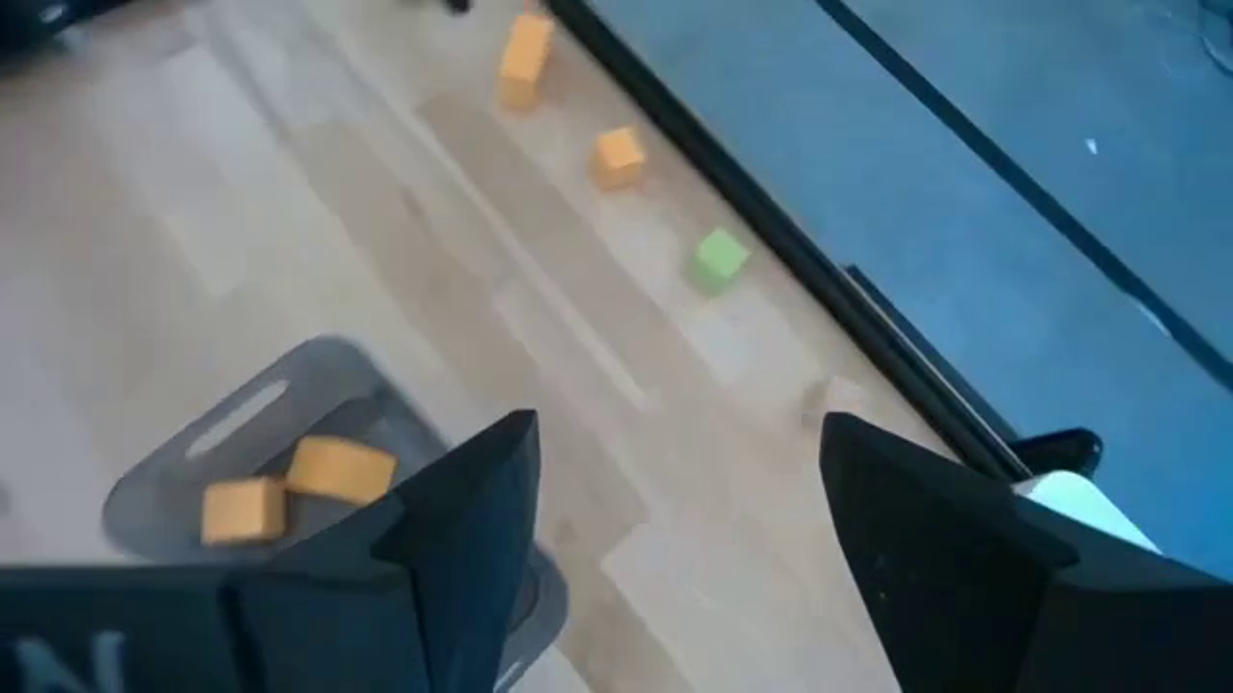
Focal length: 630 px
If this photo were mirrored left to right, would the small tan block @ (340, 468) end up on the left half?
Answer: no
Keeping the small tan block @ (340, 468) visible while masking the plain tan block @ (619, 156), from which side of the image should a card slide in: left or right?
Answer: right
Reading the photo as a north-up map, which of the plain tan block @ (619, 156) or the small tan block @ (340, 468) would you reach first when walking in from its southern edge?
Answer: the small tan block
